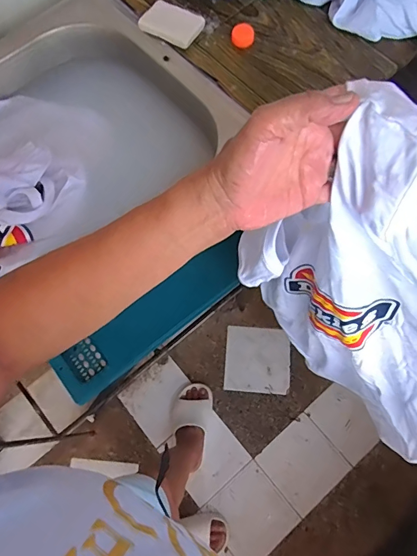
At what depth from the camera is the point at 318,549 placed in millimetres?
1088

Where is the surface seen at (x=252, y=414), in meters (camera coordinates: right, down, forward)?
(0.130, 0.401, 1.198)

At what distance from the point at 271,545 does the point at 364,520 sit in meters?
0.26

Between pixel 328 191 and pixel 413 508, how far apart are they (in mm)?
1105

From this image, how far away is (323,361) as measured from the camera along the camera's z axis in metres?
0.80

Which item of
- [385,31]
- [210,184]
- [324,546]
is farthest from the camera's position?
[324,546]

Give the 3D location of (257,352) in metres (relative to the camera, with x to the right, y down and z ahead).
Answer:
(0.152, 0.232, 1.264)

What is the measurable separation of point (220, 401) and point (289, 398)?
0.666 ft

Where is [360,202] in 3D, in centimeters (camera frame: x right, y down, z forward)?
(11.4, -5.7, 30.7)

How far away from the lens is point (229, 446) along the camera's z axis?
45.77 inches

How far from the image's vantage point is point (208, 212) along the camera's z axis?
0.29m

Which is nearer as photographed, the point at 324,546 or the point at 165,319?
the point at 165,319

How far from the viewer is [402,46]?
572 mm

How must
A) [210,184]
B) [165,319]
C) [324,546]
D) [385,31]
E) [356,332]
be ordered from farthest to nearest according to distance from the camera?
[324,546] > [165,319] > [385,31] > [356,332] > [210,184]

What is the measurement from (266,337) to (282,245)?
2.553 ft

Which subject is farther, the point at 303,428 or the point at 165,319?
the point at 303,428

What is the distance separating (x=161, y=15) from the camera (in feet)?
1.91

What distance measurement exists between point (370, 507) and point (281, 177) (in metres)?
1.14

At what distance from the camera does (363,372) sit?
630mm

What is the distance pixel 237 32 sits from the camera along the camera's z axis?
1.886ft

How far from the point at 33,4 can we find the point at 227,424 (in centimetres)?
107.9

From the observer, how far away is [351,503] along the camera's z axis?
1117 mm

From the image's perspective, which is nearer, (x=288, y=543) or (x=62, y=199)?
(x=62, y=199)
